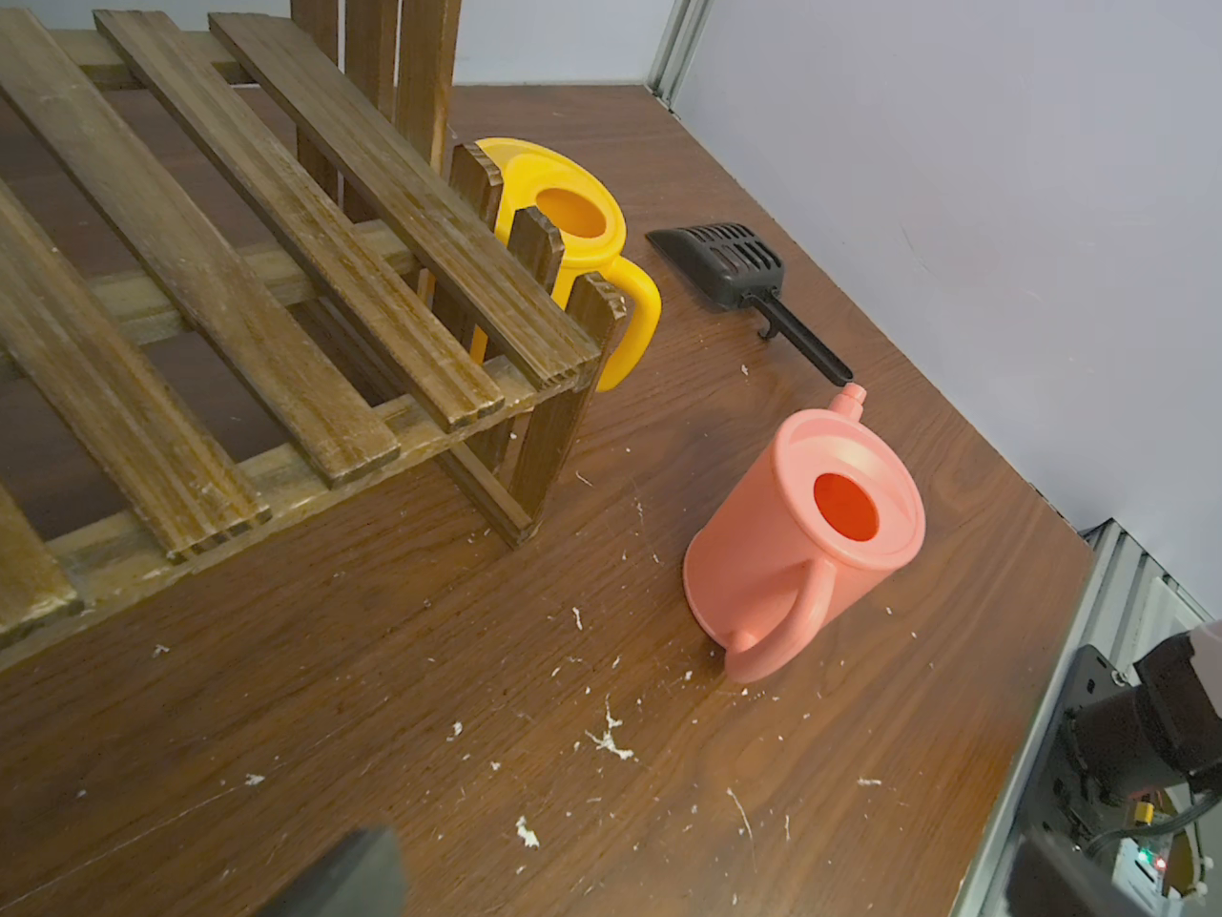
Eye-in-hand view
Query: I'd like the real length of the pink can at (x=816, y=525), please.
[A] 15.1 cm [B] 32.7 cm [C] 70.9 cm [D] 7.0 cm
Result: A
Query: How broad is the pink can at (x=816, y=525)?
[A] 8.6 cm [B] 4.0 cm
Result: A
Query: How far into the scene is the pink can at (x=816, y=525), counting from the camera?
[A] 57.9 cm [B] 104.7 cm [C] 32.0 cm
Result: C
